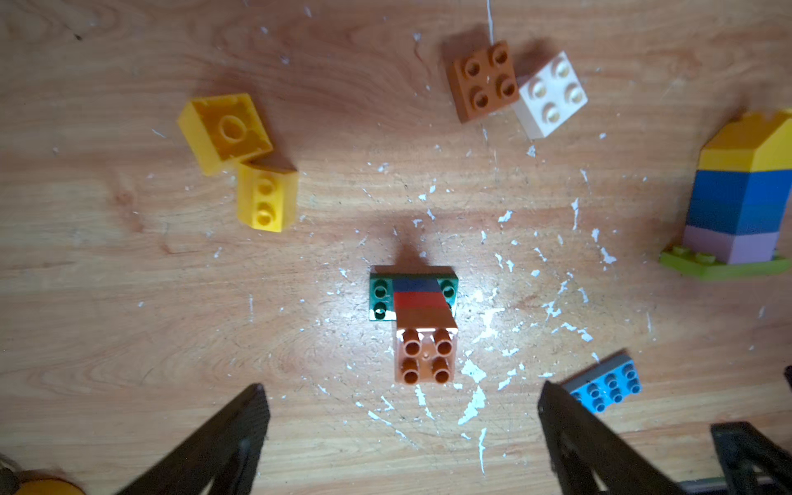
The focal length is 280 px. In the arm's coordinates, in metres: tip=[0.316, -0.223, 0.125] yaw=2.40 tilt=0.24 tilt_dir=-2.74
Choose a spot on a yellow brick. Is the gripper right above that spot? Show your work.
Yellow brick: pixel (221, 124)
Spot straight below the gripper: (387, 290)
Gap right in the image ≈ -0.089 m
Gap up in the image ≈ 0.093 m
Image right, in the arm's axes = (cos(yaw), sin(yaw)) = (cos(2.40), sin(2.40)) = (-0.737, 0.675)
Image up, in the arm's axes = (-sin(yaw), cos(yaw)) = (-0.675, -0.737)
Move = gap right * image right + gap up * image up = -0.089 * (-0.737, 0.675) + 0.093 * (-0.675, -0.737) = (0.003, -0.129) m
Target = tip + move = (0.316, -0.223) + (0.003, -0.129) = (0.319, -0.352) m
Length of the move = sqrt(0.003^2 + (-0.129)^2) = 0.129 m
Lined up (within 0.02 m)? 0.129 >= 0.02, so no
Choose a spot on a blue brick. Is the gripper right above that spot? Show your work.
Blue brick: pixel (609, 382)
Spot straight below the gripper: (387, 290)
Gap right in the image ≈ 0.181 m
Gap up in the image ≈ -0.091 m
Image right, in the arm's axes = (cos(yaw), sin(yaw)) = (cos(2.40), sin(2.40)) = (-0.737, 0.675)
Image up, in the arm's axes = (-sin(yaw), cos(yaw)) = (-0.675, -0.737)
Move = gap right * image right + gap up * image up = 0.181 * (-0.737, 0.675) + (-0.091) * (-0.675, -0.737) = (-0.072, 0.189) m
Target = tip + move = (0.316, -0.223) + (-0.072, 0.189) = (0.244, -0.034) m
Length of the move = sqrt((-0.072)^2 + 0.189^2) = 0.202 m
Lined up (within 0.02 m)? 0.202 >= 0.02, so no
